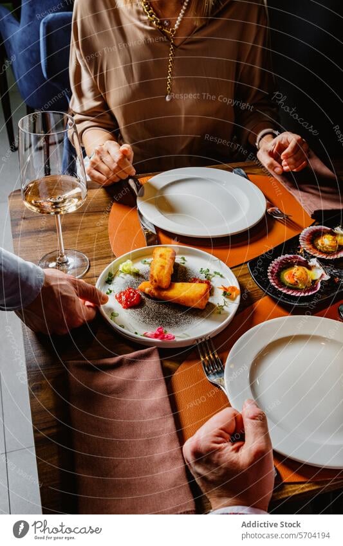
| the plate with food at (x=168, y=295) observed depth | 44 inches. |
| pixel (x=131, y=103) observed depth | 63 inches. |
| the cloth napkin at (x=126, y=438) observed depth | 38 inches. |
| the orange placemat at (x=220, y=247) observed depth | 50 inches. |
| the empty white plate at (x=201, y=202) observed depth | 54 inches. |
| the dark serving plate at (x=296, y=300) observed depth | 45 inches. |
